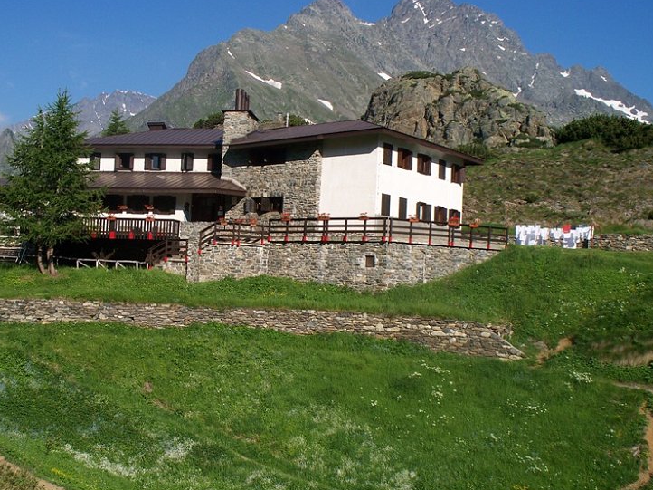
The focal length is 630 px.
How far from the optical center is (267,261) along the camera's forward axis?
114 ft

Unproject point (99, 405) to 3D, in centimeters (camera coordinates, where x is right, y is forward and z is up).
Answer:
(-725, 1983, -510)

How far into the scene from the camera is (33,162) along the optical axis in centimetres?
3550

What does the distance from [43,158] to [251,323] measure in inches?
670

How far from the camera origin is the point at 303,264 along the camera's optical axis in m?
33.7

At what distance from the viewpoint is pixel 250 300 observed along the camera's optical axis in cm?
2837

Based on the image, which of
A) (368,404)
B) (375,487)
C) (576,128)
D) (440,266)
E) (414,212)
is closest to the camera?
(375,487)

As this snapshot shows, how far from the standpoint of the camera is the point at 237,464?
57.3 feet

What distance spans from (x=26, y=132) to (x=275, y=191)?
50.1ft

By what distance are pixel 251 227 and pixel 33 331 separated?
521 inches

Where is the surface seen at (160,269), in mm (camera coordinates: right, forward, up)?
(-9215, 34877, -1355)

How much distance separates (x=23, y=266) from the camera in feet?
121

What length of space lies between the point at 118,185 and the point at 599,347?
31323mm

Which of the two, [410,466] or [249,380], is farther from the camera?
[249,380]

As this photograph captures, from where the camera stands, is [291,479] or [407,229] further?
[407,229]

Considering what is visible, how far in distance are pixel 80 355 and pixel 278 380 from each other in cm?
769

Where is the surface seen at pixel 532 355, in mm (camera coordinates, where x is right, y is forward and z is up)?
(8044, 24973, -4324)

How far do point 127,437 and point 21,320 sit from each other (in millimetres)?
13733

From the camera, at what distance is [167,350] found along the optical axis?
2409cm

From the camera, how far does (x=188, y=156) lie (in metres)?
45.8

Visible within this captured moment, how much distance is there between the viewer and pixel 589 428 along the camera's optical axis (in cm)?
1902

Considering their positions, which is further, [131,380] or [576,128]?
[576,128]

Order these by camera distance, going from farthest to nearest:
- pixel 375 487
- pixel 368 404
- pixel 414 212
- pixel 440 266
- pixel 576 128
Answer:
pixel 576 128 → pixel 414 212 → pixel 440 266 → pixel 368 404 → pixel 375 487
